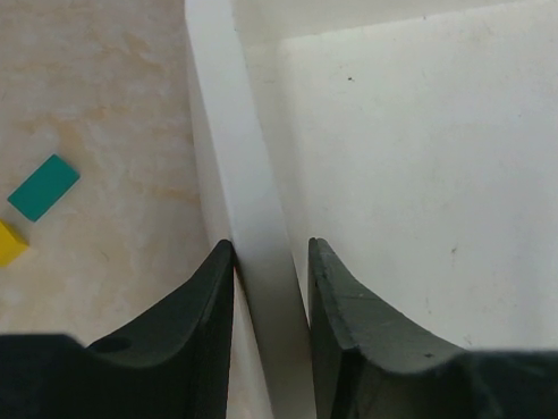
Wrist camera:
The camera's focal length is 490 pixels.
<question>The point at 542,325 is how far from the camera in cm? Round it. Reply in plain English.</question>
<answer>Around 18 cm.</answer>
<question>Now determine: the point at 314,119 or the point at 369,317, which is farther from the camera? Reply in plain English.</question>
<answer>It's the point at 314,119.</answer>
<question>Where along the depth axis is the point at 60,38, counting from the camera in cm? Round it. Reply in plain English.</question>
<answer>41 cm or so.</answer>
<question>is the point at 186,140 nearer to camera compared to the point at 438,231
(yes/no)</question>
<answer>no</answer>
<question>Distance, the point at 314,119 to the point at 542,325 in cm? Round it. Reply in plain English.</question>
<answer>About 11 cm.</answer>
